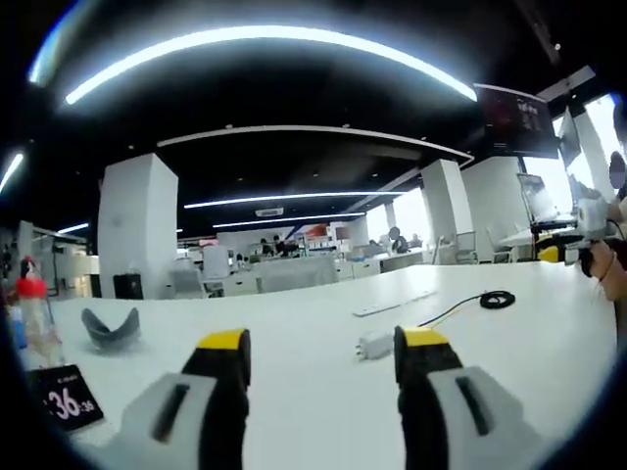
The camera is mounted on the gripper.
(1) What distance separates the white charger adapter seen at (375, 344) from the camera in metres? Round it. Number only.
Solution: 0.3
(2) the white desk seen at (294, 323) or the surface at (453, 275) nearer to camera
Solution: white desk seen at (294, 323)
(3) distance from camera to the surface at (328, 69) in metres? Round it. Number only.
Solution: 1.9
